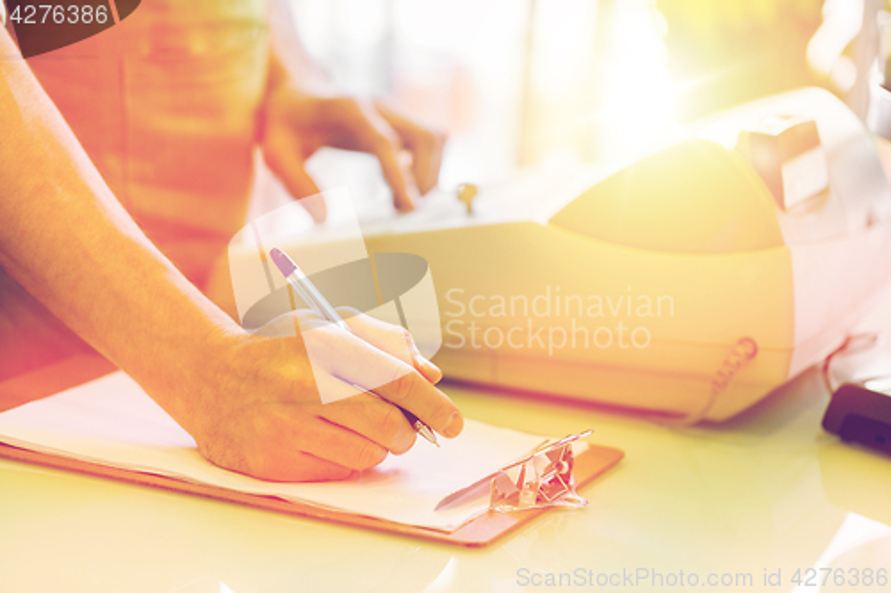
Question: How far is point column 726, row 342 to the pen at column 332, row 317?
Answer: 8.4 in.

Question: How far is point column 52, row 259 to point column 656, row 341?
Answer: 12.7 in.

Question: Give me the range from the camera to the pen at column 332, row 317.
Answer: 17.9 in.

